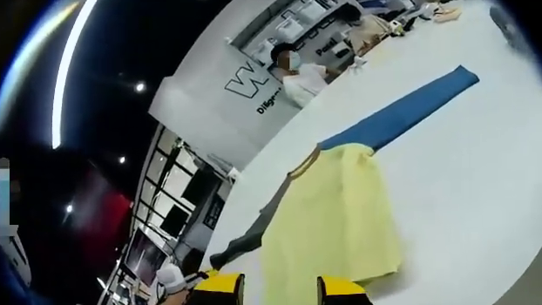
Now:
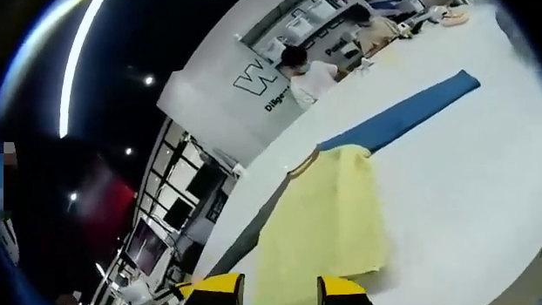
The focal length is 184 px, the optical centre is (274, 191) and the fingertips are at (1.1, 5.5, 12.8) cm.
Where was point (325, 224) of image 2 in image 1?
[332, 225]
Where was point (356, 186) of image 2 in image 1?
[361, 185]
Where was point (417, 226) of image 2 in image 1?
[427, 224]
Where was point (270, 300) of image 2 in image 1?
out of view
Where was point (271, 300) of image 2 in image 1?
out of view
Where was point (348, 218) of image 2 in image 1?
[357, 218]
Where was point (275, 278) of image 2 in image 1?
[282, 283]
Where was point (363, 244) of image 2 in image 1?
[375, 246]
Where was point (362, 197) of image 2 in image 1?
[367, 197]
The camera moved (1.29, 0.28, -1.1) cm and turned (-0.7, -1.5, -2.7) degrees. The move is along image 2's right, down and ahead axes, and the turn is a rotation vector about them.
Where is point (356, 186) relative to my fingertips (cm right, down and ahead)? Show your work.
Same point in image 1: (361, 185)
Lens distortion: too large to triangulate
Depth ≈ 27.3 cm
Right of the camera ≈ 13.2 cm
Down from the camera ≈ -0.8 cm
From the fingertips = (right, down, depth) − fingertips = (13.2, -0.8, 27.3) − (1.1, 5.5, 12.8) = (12.1, -6.3, 14.5) cm
Would closing now pinch that exact spot? no
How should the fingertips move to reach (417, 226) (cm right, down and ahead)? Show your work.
Same point in image 1: (427, 224)
Lens distortion: too large to triangulate
Depth ≈ 15.8 cm
Right of the camera ≈ 16.2 cm
Down from the camera ≈ 4.0 cm
From the fingertips = (right, down, depth) − fingertips = (16.2, 4.0, 15.8) − (1.1, 5.5, 12.8) = (15.1, -1.5, 3.0) cm
Would closing now pinch that exact spot? no
